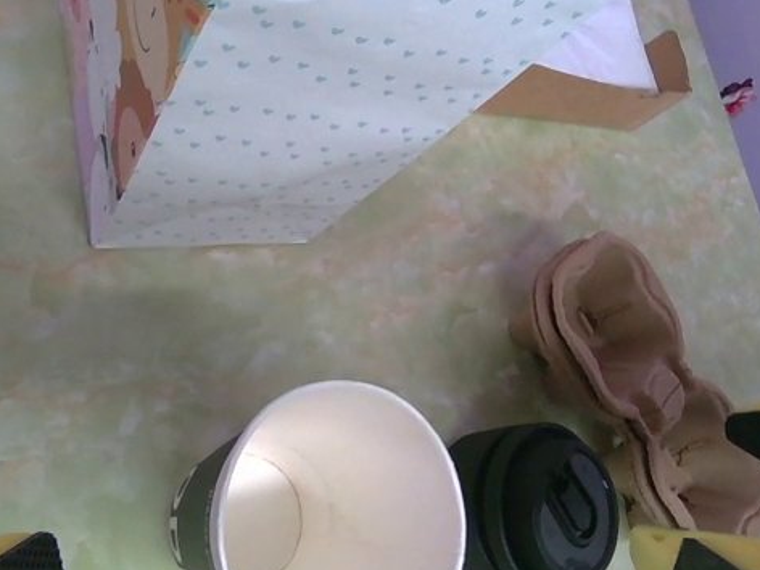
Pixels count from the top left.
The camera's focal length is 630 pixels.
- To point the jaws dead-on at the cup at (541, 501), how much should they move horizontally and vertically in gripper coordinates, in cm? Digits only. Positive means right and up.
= [8.3, -14.5]
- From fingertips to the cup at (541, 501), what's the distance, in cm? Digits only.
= 22.8
